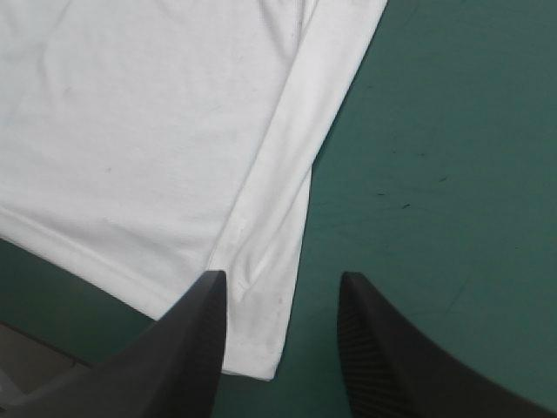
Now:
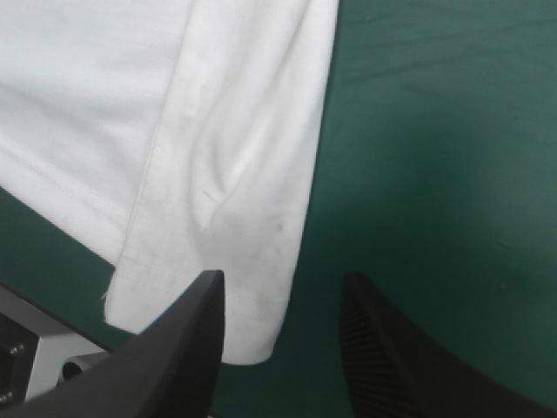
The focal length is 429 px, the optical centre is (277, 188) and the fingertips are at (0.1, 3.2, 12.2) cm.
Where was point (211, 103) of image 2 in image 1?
[246, 237]
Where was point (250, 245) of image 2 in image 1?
[263, 311]
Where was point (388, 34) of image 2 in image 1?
[331, 210]
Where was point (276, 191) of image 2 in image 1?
[279, 280]
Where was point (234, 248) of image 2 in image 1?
[255, 313]
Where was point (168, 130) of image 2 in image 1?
[220, 251]
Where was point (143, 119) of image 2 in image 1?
[202, 247]
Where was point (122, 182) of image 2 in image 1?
[184, 282]
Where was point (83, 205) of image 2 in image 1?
[158, 298]
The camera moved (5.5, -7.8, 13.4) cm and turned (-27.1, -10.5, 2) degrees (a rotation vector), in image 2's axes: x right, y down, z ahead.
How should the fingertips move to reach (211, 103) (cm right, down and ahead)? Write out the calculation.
Same point in image 1: (246, 237)
Lens distortion: small
With the camera's turn undone = (246, 237) rotated by (27.1, 10.5, -2) degrees = (325, 26)
Parallax in x = 325 − 211 = 114 px
Pixels from centre = 325 − 277 = 48 px
Depth = (focal length × move right − pixels from centre × move ahead) / parallax = (429 × 5.5 − 48 × 13.4) / 114 = (2359.5 − 643.2) / 114 = 1716.3 / 114 = 15.1 cm
Right of the camera = (x − centre x) × depth / focal length = (211 − 277) × 15.1 / 429 = -2.3 cm
Down from the camera = (y − centre y) × depth / focal length = (103 − 188) × 15.1 / 429 = -3.0 cm
From the fingertips = (right, down, depth) − fingertips = (-2.3, -3.0, 15.1) − (0.1, 3.2, 12.2) = (-2.4, -6.2, 2.9) cm
Between the fingers? no
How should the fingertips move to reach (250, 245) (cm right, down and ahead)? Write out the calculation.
Same point in image 1: (263, 311)
Lens distortion: small
With the camera's turn undone = (263, 311) rotated by (27.1, 10.5, -2) degrees = (344, 102)
Parallax in y = 102 − 245 = -143 px
Pixels from centre = 102 − 188 = -86 px
Depth = (focal length × move down − pixels from centre × move ahead) / parallax = (429 × (-7.8) − (-86) × 13.4) / (-143) = (-3346.2 − (-1152.4)) / (-143) = -2193.8 / (-143) = 15.3 cm
Right of the camera = (x − centre x) × depth / focal length = (250 − 277) × 15.3 / 429 = -1.0 cm
Down from the camera = (y − centre y) × depth / focal length = (245 − 188) × 15.3 / 429 = 2.0 cm
From the fingertips = (right, down, depth) − fingertips = (-1.0, 2.0, 15.3) − (0.1, 3.2, 12.2) = (-1.1, -1.2, 3.1) cm
Between the fingers? no
